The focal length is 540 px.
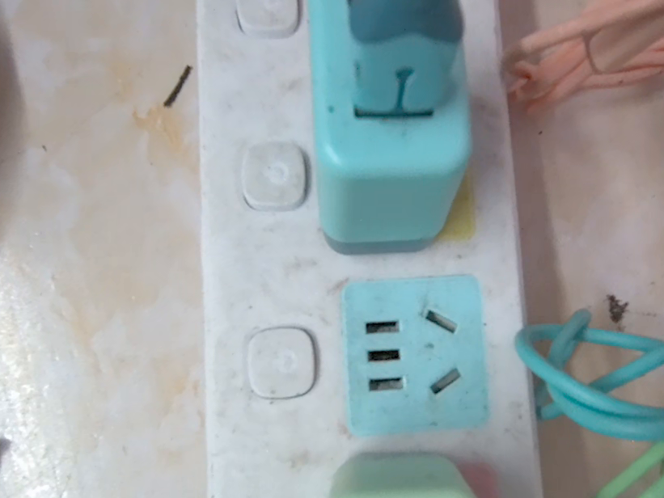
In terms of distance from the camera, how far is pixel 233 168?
14.0 cm

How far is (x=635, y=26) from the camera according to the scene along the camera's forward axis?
0.11 meters

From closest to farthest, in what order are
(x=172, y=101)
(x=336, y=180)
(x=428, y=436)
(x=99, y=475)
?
(x=336, y=180) < (x=428, y=436) < (x=99, y=475) < (x=172, y=101)

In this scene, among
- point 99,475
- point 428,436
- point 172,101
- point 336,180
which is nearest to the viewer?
point 336,180

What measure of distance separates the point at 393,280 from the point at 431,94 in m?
0.06

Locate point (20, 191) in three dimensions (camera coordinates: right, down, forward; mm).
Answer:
(-87, -14, 173)

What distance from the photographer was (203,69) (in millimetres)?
146

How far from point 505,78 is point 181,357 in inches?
4.45

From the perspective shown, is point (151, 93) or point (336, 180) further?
point (151, 93)

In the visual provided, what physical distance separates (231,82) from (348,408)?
80 millimetres

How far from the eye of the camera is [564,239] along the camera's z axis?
0.525 feet

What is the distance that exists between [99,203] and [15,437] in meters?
0.07

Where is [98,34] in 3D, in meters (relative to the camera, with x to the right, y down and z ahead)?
(-0.067, -0.058, 0.183)

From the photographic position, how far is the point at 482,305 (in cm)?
12.7

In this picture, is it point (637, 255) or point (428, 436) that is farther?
point (637, 255)

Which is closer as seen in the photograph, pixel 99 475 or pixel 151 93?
pixel 99 475

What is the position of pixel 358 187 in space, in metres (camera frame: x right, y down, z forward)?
(0.005, -0.009, 0.093)

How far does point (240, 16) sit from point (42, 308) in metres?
0.09

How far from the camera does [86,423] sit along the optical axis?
15.6cm

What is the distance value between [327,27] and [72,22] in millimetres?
121

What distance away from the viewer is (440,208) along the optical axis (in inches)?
4.01

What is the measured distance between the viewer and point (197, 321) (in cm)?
16.1

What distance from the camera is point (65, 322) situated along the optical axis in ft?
0.54
